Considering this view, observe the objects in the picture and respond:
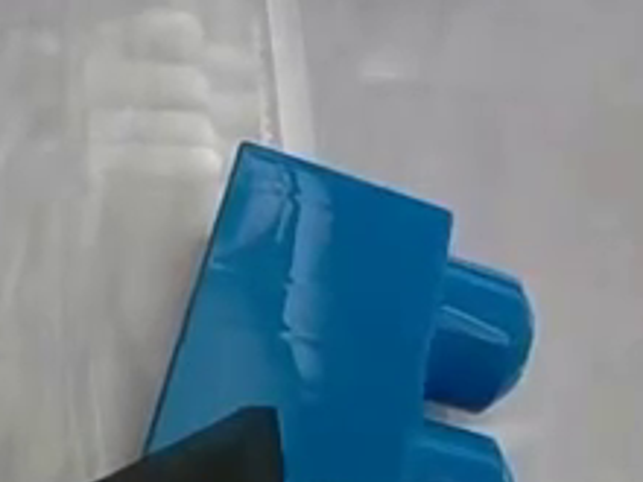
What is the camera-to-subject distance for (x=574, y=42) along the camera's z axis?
0.793 ft

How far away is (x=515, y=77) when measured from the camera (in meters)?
0.231

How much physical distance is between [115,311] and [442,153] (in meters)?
0.078

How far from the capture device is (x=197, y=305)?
0.490 feet

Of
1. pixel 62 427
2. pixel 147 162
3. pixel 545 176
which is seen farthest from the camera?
pixel 545 176

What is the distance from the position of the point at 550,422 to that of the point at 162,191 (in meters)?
0.089

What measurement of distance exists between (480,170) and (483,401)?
69 mm

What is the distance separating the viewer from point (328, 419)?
14.4 centimetres

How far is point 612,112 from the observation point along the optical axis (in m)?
0.234

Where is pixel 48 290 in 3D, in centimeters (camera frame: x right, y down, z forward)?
(-4.6, 0.9, 17.9)

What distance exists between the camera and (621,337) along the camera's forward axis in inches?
8.01

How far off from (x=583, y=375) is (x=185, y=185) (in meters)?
0.089

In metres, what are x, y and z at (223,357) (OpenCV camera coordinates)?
(-0.014, 0.017, 0.145)

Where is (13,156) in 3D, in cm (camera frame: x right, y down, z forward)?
(-5.4, -1.5, 19.0)

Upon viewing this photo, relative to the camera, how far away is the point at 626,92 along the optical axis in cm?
23.8

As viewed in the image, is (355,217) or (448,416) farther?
(448,416)

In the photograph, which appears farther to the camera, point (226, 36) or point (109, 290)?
point (226, 36)

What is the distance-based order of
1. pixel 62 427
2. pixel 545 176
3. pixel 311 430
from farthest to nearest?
pixel 545 176, pixel 62 427, pixel 311 430

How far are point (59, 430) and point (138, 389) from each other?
0.55 inches

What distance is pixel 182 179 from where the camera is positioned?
0.196 m

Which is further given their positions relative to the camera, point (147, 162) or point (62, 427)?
point (147, 162)

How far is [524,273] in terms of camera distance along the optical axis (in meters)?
0.205

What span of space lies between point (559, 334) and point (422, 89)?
0.065 metres
